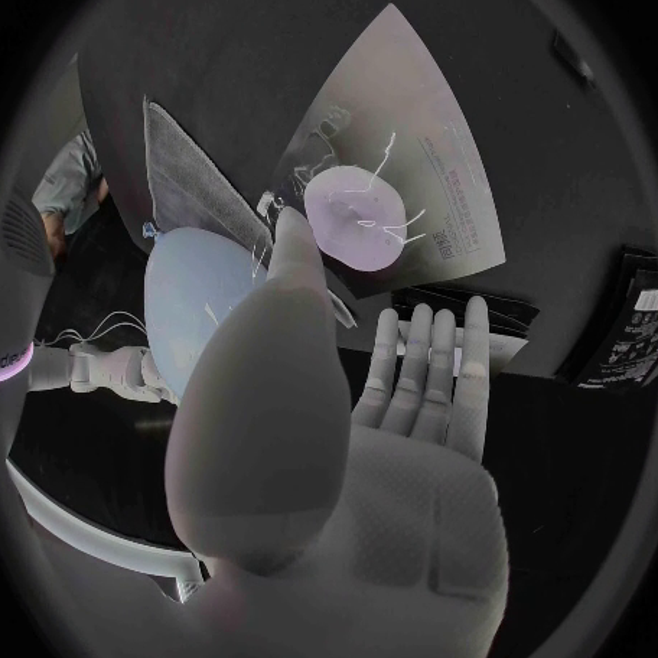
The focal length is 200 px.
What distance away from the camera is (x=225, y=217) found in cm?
18.8

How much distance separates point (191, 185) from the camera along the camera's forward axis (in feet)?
0.52

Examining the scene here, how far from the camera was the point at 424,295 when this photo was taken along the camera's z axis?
168 mm

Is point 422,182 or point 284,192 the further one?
point 284,192

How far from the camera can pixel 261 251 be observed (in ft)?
0.72

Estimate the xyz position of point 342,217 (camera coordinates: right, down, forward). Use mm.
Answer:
(11, -70, 144)

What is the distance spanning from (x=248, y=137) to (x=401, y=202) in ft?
0.39

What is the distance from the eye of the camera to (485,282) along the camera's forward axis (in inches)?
5.01

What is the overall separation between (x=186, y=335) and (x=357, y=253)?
0.17 meters

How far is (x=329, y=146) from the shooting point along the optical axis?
4.01 inches

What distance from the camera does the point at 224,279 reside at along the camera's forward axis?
0.18 m

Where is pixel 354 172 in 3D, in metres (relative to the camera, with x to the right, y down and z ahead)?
(0.016, -0.080, 0.110)

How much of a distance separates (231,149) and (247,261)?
0.10 metres

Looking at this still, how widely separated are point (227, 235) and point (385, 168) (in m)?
0.19

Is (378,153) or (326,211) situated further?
(326,211)

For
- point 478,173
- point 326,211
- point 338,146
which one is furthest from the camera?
point 326,211

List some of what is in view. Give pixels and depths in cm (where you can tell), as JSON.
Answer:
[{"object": "white label", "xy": [650, 300]}, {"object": "packet", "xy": [414, 159], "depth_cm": 8.7}, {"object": "dark flat tray", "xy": [458, 308], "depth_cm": 15.4}, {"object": "pale blue balloon", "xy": [189, 282], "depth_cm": 16.1}]

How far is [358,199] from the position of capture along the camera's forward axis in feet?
0.41
